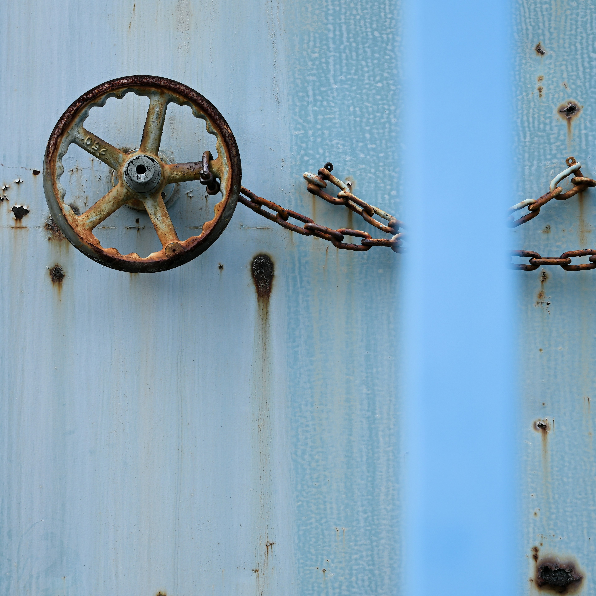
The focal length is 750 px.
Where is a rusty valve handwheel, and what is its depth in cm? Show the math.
Position in the image: (142, 174)
Edges: (43, 183), (240, 167)
Size in pixels = √((240 - 43)² + (183 - 167)²) = 198 px
Real size ≈ 34.9 cm
Distance from the camera = focal length · real size / size in pixels = 750 · 34.9 / 198 = 132.2 cm
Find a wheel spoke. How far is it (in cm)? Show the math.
Position in the image: (154, 125)
Edges: (148, 152), (160, 95)
Size in pixels = √((160 - 148)² + (152 - 95)²) = 58 px
Real size ≈ 10.5 cm
Distance from the camera = focal length · real size / size in pixels = 750 · 10.5 / 58 = 135.8 cm
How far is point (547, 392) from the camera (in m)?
1.45
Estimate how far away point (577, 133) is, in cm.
146.5
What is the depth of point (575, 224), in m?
1.47
